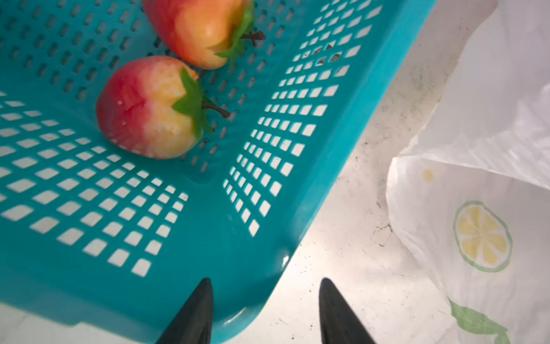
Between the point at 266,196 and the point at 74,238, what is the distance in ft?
0.28

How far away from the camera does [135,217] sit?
0.399ft

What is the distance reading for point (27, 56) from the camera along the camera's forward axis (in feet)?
0.48

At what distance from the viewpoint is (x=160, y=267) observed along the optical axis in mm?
107

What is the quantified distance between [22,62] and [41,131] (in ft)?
0.20

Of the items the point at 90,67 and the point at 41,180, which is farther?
the point at 90,67

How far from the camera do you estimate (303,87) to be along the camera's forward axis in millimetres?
142

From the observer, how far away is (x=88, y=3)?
5.91 inches

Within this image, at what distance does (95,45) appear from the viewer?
0.15m

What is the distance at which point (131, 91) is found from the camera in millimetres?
125

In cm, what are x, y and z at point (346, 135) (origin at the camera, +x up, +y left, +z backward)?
(1.5, -3.0, -9.7)

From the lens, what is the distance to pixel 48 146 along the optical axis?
122 mm

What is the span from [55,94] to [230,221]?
0.15 metres

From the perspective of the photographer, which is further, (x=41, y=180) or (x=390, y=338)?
(x=390, y=338)

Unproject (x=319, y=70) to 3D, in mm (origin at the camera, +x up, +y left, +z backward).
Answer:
(57, -27, -135)

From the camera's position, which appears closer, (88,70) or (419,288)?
(88,70)

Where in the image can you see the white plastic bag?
(509, 243)

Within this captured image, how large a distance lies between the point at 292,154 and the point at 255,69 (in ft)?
0.33
